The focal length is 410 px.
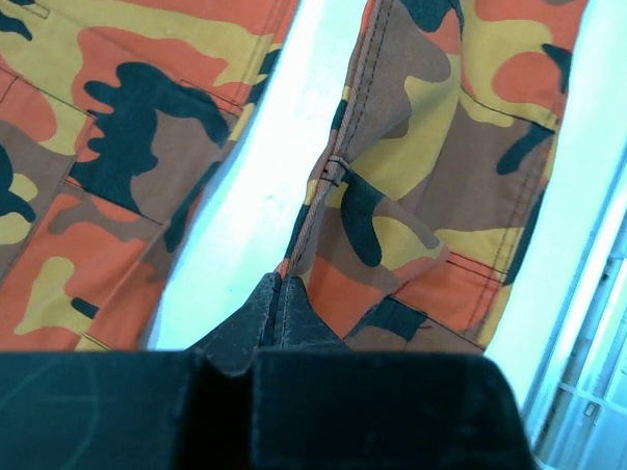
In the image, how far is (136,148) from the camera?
0.910 ft

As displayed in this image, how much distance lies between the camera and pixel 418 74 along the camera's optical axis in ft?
0.824

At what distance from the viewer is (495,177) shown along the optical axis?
265 millimetres

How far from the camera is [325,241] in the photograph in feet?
0.825

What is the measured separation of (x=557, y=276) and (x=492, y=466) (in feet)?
0.907

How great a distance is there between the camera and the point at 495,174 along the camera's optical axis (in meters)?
0.265

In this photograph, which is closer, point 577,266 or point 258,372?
point 258,372

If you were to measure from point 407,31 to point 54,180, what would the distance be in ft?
0.833

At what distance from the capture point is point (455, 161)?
265 millimetres

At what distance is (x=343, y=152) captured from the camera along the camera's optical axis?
241 millimetres

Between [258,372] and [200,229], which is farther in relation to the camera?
[200,229]

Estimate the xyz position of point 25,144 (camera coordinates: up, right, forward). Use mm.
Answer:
(64, -203, 278)

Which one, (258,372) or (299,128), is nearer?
(258,372)

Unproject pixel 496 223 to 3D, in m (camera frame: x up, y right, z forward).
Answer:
(0.008, 0.117, 0.264)

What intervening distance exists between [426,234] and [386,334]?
0.067 meters

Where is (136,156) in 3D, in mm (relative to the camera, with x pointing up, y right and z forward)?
(54, -122, 277)

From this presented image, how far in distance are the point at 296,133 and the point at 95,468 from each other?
10.18 inches

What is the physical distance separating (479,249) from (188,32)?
0.800 feet

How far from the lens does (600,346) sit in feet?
0.861

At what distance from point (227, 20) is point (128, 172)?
0.125 metres

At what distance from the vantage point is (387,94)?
0.246 meters
